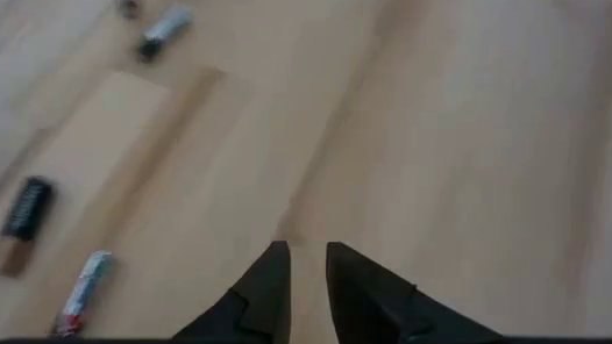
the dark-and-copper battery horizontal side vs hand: left
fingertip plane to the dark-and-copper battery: 6.6 cm
